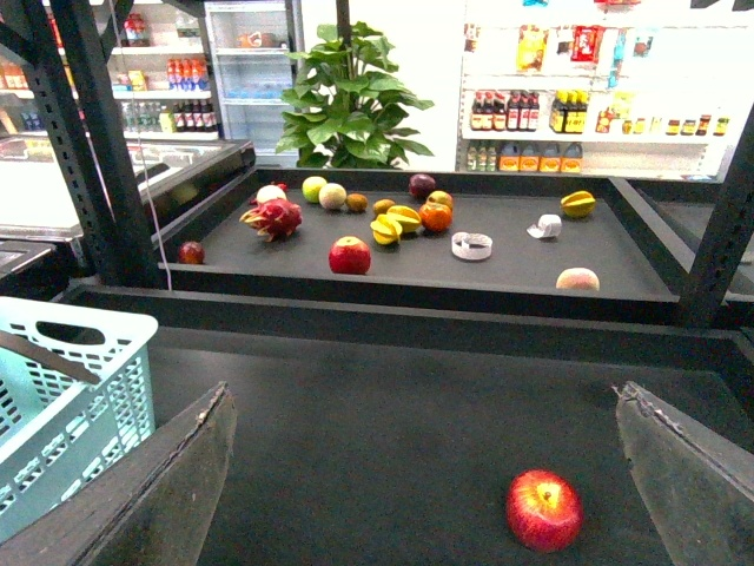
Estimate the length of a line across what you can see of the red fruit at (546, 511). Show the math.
True size ≈ 8.0 cm
Endpoints: (507, 511), (582, 511)
Size in the image = 582 - 507 = 75 px
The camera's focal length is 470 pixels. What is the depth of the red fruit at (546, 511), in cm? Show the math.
Distance = focal length · true size / size in the image = 470 · 8.0 / 75 = 50.1 cm
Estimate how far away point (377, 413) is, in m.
0.703
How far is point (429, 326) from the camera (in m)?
0.806
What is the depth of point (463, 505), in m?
0.564
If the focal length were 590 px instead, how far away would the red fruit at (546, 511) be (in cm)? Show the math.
Distance = focal length · true size / size in the image = 590 · 8.0 / 75 = 62.9 cm
